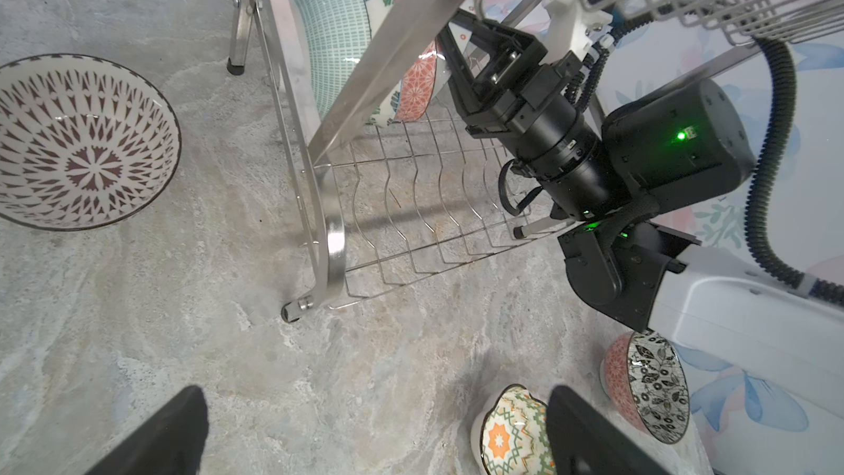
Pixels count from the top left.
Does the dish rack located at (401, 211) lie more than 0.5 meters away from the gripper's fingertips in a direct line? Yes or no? no
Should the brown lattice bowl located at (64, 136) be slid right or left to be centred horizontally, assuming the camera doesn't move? right
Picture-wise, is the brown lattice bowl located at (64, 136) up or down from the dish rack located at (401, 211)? up
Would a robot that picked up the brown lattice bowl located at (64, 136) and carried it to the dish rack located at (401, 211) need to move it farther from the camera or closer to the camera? farther
